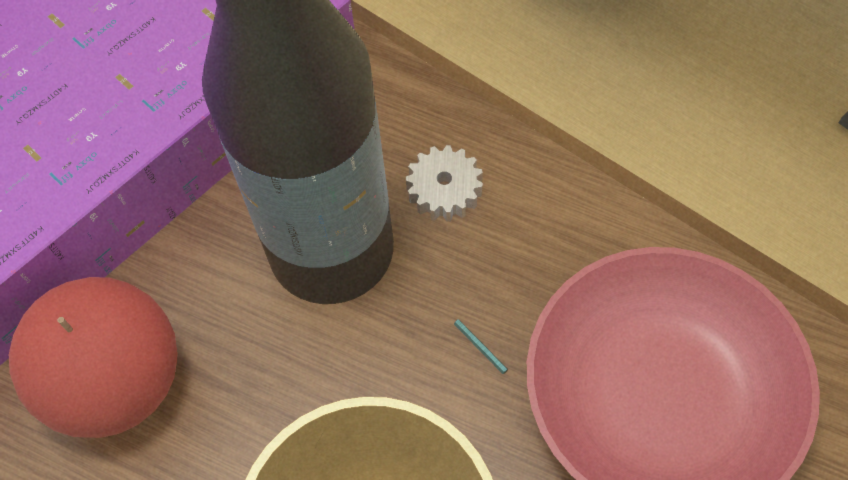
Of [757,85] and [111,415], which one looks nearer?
[111,415]

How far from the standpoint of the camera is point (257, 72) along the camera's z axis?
32.5 centimetres

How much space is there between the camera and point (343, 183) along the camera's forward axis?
1.245 feet

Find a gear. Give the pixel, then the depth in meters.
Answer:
(450,193), 0.481 meters

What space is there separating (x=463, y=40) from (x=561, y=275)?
0.134 metres

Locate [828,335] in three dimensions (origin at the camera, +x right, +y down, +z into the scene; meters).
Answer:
(0.181, 0.043, 0.454)

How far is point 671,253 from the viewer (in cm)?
44.6

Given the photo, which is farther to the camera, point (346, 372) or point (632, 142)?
point (632, 142)

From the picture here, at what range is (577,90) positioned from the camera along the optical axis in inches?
19.70

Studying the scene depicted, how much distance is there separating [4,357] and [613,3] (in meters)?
0.343

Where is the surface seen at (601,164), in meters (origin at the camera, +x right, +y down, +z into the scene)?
(0.086, -0.037, 0.491)

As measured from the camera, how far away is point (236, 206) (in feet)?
1.619

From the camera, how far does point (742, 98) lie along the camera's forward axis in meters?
0.495

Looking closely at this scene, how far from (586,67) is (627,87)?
2.3 cm

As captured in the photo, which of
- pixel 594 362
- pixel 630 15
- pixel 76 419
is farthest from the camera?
pixel 630 15

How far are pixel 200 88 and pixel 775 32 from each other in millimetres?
286

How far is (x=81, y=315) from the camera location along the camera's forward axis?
15.85 inches

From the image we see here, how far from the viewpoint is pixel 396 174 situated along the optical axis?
0.499 meters
